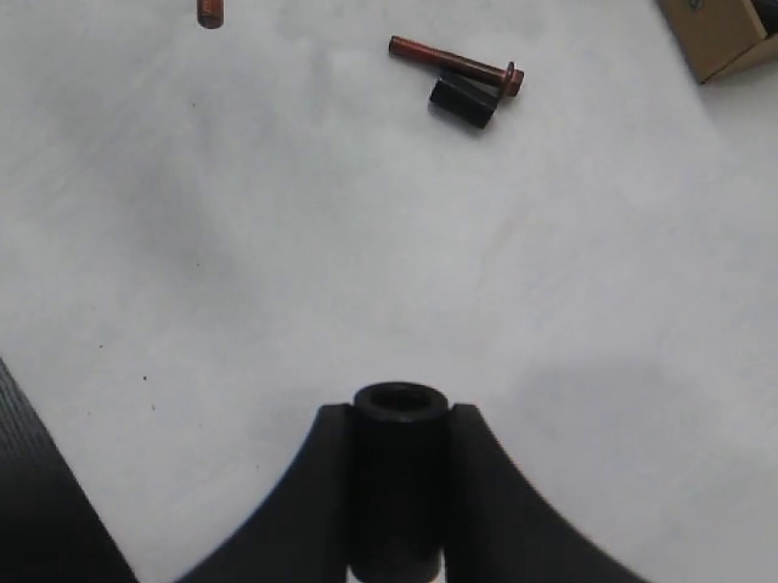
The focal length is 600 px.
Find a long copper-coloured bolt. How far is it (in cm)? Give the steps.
Position in the image: (508, 78)
Endpoints: (391, 52), (521, 82)
Size in pixels = √((521 - 391)² + (82 - 52)²) = 133 px
Real size ≈ 7.0 cm
Distance from the camera = focal length × real size / size in pixels = 600 × 7.0 / 133 = 31.6 cm
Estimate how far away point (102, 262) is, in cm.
28.2
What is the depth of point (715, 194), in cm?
33.5
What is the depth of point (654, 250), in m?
0.325
